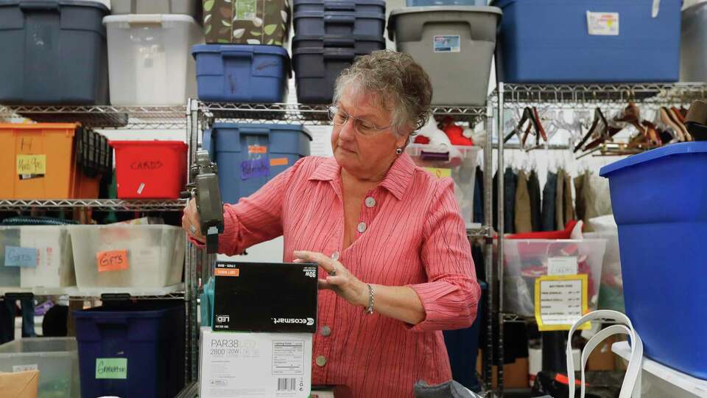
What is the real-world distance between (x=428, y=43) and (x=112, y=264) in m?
1.73

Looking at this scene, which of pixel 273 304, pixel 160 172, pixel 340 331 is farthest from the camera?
pixel 160 172

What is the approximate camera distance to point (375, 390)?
1.34m

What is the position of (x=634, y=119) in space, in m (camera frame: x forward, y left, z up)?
(2.46, -1.33, 0.38)

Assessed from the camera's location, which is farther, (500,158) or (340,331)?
(500,158)

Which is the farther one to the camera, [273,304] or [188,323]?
[188,323]

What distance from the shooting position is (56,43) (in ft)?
7.91

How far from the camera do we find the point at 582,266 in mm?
2246

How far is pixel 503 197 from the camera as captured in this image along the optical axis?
2510 millimetres

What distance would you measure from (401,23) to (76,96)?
155 cm

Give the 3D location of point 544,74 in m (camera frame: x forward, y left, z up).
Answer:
(2.38, -0.87, 0.57)

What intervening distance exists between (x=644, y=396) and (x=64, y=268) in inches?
88.8

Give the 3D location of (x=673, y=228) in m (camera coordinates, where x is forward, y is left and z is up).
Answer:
(0.93, -0.57, -0.05)

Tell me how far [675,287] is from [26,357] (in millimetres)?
2273

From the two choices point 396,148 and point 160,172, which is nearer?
point 396,148

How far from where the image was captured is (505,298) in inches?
93.9

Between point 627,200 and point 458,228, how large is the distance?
1.42 feet

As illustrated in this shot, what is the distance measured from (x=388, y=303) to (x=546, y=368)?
1608mm

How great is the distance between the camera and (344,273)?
44.1 inches

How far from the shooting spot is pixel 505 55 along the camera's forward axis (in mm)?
2502

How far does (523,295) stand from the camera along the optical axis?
230 cm

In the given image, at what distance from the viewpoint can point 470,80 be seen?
2.42 meters

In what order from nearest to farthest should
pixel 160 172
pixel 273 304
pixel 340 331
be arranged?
pixel 273 304 → pixel 340 331 → pixel 160 172
